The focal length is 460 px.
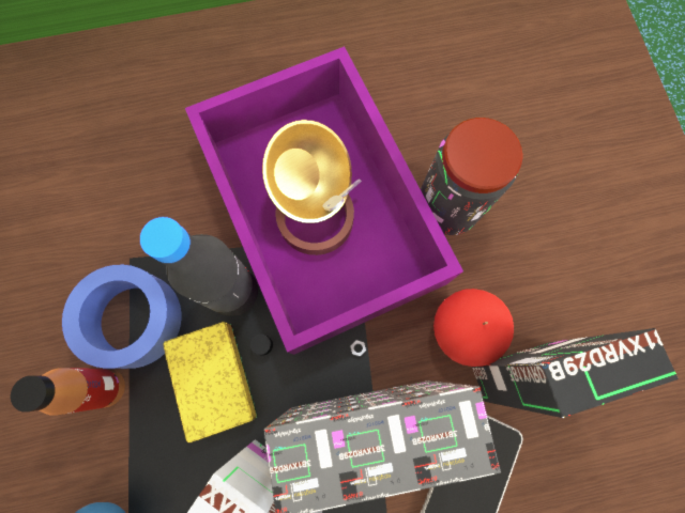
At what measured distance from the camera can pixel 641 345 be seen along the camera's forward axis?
0.355 meters

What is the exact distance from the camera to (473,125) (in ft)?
1.461

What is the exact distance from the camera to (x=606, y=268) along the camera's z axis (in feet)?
1.851

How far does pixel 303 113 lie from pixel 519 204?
301 millimetres

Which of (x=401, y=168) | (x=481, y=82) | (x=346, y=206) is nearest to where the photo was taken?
(x=401, y=168)

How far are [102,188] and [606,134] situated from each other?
654 mm

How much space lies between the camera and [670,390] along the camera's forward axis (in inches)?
20.88

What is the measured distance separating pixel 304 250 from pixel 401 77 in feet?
0.912

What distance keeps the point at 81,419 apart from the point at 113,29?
0.513m

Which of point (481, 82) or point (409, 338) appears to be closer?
point (409, 338)

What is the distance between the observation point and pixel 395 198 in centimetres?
56.8

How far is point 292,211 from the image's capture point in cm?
52.4

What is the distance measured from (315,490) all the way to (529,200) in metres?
0.435

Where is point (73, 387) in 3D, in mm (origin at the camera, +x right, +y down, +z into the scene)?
(-249, 121, 428)

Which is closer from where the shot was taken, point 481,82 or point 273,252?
point 273,252

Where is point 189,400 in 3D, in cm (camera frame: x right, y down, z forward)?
(-16.2, 15.3, 49.1)

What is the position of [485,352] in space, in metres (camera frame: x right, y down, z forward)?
(0.145, 0.098, 0.471)

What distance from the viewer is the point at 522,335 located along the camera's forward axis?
1.785 feet

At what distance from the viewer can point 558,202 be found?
0.584m

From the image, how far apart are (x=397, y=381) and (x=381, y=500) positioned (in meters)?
0.127

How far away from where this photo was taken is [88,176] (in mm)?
587

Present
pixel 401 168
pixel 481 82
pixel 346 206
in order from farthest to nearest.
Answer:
pixel 481 82, pixel 346 206, pixel 401 168

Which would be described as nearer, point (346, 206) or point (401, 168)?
point (401, 168)
